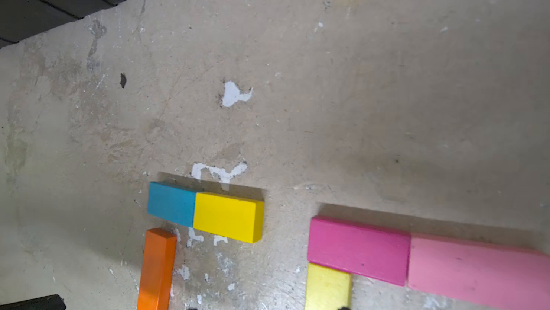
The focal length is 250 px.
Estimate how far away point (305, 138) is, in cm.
19.0
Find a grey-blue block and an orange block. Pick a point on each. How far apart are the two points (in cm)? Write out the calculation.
Grey-blue block: pixel (171, 200), depth ≈ 23.1 cm
Orange block: pixel (159, 252), depth ≈ 23.9 cm
Gap in the image plane ≈ 4.9 cm
Depth gap = 23.9 - 23.1 = 0.8 cm
Total distance = sqrt(gap in the image plane^2 + depth gap^2) = sqrt(4.9^2 + 0.8^2) = 5.0 cm
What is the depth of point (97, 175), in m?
0.306
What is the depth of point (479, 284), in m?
0.132
